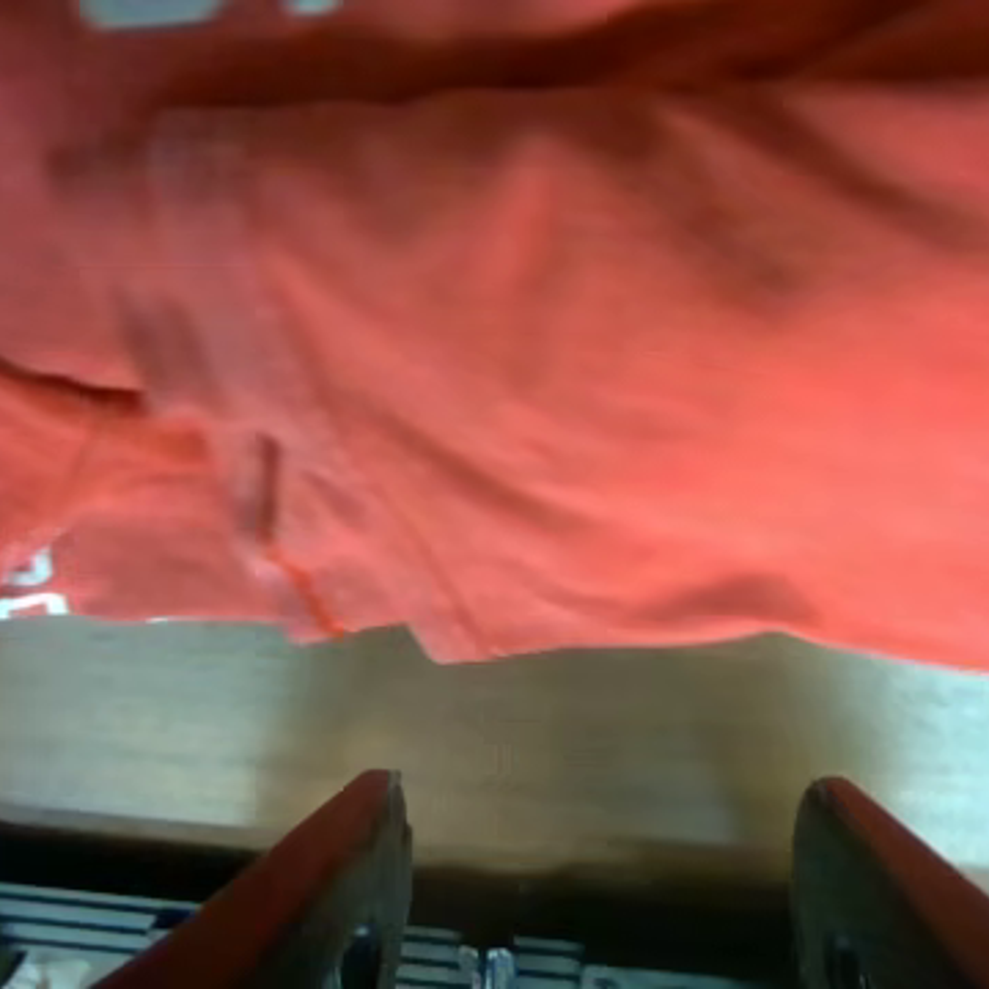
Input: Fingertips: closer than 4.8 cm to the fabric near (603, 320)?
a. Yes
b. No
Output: b.
